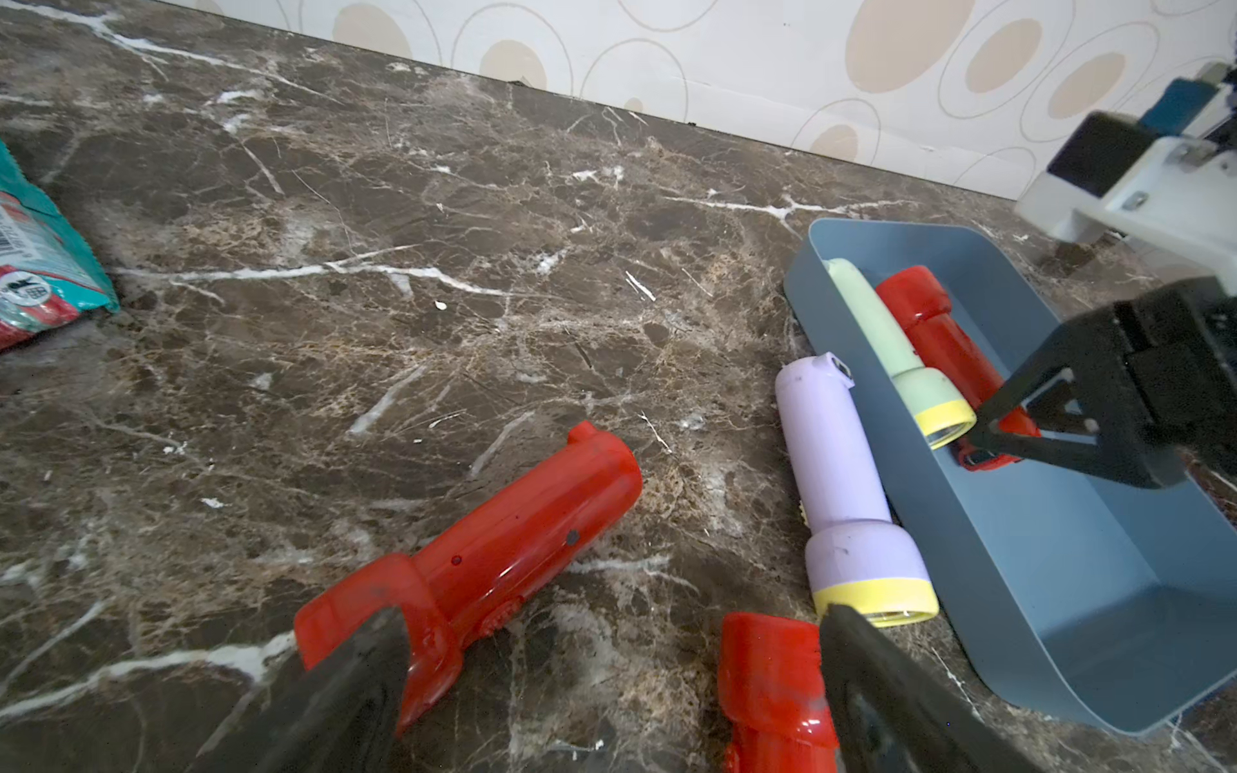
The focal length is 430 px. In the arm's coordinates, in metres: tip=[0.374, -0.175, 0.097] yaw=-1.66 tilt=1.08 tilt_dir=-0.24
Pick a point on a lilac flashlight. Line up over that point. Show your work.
Lilac flashlight: pixel (865, 562)
Going straight down, the gripper lands at: (552, 657)
Error right in the image ~ 0.125 m
Error up in the image ~ 0.031 m
Image right, in the arm's axes = (cos(yaw), sin(yaw)) = (cos(-1.66), sin(-1.66)) = (-0.089, -0.996)
Image up, in the arm's axes = (-sin(yaw), cos(yaw)) = (0.996, -0.089)
Move = error right * image right + error up * image up = 0.125 * (-0.089, -0.996) + 0.031 * (0.996, -0.089) = (0.020, -0.127) m
Goal = tip + move = (0.374, -0.175) + (0.020, -0.127) = (0.394, -0.302) m
Distance to move = sqrt(0.020**2 + (-0.127)**2) = 0.129 m
Lined up to begin with (within 0.02 m)? 0.129 >= 0.02, so no
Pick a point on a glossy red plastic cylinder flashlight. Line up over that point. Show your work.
Glossy red plastic cylinder flashlight: pixel (461, 586)
Going straight down, the gripper lands at: (552, 657)
Error right in the image ~ -0.037 m
Error up in the image ~ 0.016 m
Image right, in the arm's axes = (cos(yaw), sin(yaw)) = (cos(-1.66), sin(-1.66)) = (-0.089, -0.996)
Image up, in the arm's axes = (-sin(yaw), cos(yaw)) = (0.996, -0.089)
Move = error right * image right + error up * image up = -0.037 * (-0.089, -0.996) + 0.016 * (0.996, -0.089) = (0.019, 0.035) m
Goal = tip + move = (0.374, -0.175) + (0.019, 0.035) = (0.393, -0.140) m
Distance to move = sqrt(0.019**2 + 0.035**2) = 0.040 m
Lined up to begin with (within 0.02 m)? 0.040 >= 0.02, so no
